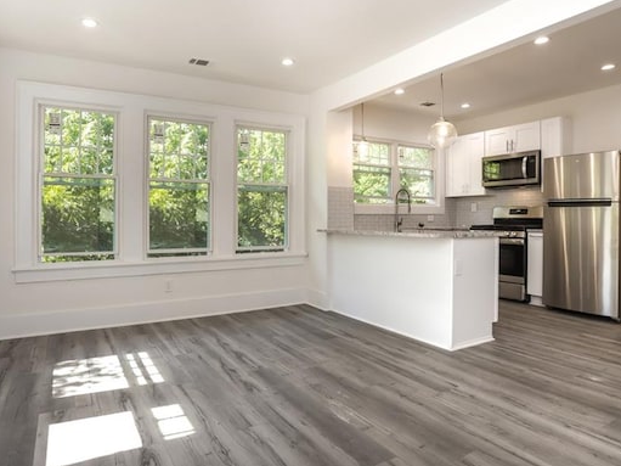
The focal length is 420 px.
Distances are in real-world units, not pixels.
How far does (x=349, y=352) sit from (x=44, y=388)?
7.44ft

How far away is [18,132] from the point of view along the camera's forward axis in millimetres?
3707

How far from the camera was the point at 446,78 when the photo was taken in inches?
198

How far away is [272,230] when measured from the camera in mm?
5314

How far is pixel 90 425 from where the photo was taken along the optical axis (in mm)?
2197

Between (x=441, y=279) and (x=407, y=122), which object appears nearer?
(x=441, y=279)

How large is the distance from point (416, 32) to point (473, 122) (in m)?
3.87

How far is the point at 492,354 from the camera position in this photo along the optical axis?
3584 mm

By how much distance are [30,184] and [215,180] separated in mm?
1851

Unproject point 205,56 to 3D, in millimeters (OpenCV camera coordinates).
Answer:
(-1035, -1740, 4035)

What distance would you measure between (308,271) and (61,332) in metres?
2.90

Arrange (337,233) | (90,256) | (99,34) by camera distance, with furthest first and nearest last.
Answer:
(337,233)
(90,256)
(99,34)

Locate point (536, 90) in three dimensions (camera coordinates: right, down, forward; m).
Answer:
(2.87, -1.82, 5.54)

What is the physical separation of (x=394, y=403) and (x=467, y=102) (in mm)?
4806

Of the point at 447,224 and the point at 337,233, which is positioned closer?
the point at 337,233

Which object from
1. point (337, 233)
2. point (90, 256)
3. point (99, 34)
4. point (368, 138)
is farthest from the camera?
point (368, 138)

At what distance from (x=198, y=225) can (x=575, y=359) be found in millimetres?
3784

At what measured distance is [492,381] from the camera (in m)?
3.00

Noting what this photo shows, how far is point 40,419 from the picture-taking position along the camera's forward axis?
224cm

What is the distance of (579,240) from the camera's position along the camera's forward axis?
5.10 metres

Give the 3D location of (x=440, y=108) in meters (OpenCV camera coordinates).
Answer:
(1.93, -1.86, 6.41)

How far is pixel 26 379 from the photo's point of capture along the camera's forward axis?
2.78 metres

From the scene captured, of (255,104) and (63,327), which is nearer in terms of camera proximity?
(63,327)
